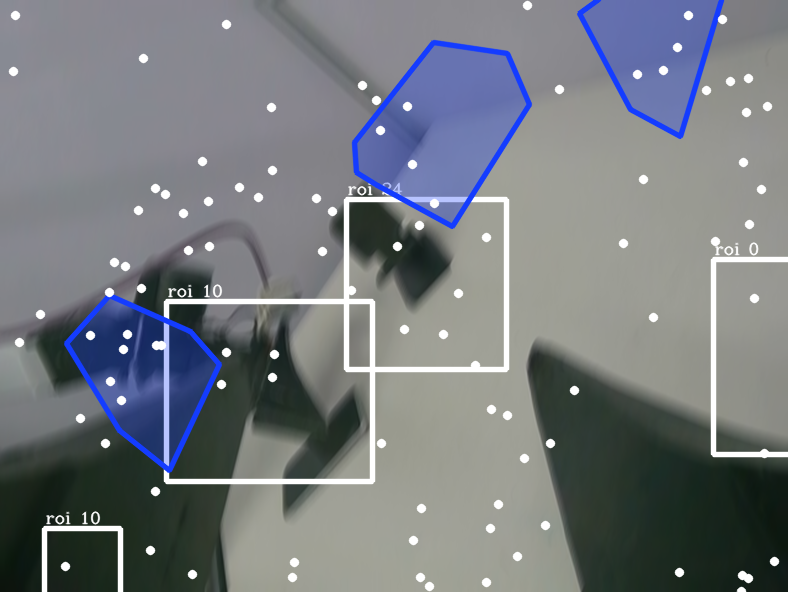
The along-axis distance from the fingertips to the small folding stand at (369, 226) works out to 33.8 centimeters.
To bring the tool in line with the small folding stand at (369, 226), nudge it left.
